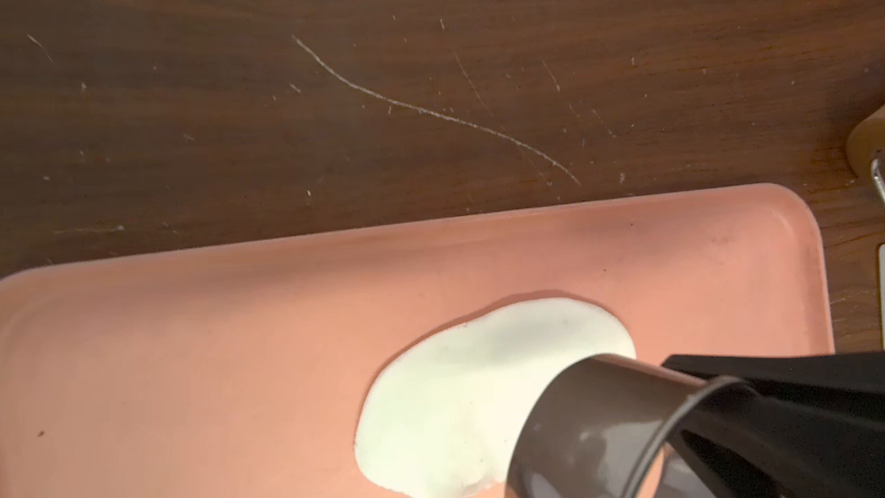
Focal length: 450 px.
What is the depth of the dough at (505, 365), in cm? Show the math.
Physical span ≈ 12.0 cm
Endpoints: (380, 485), (574, 300)
Span in pixels = √((574 - 380)² + (485 - 300)²) = 268 px
Distance from the camera = focal length × physical span / span in pixels = 450 × 12.0 / 268 = 20.1 cm
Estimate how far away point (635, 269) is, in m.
0.237
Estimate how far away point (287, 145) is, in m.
0.198
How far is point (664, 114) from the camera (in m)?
0.246
